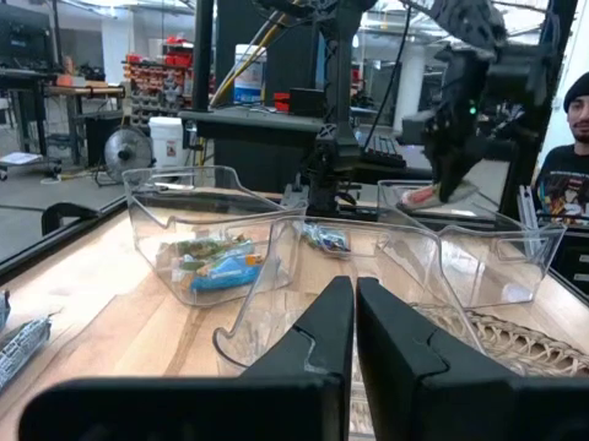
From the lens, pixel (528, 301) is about 55.3 cm away.
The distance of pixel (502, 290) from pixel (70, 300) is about 55.4 cm.
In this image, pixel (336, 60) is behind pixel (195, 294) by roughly 19.4 cm.
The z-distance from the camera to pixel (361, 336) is 9.2 cm.
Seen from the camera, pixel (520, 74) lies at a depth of 46.7 cm.
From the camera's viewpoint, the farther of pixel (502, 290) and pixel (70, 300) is pixel (502, 290).
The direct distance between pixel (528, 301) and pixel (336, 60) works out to 48.0 cm.
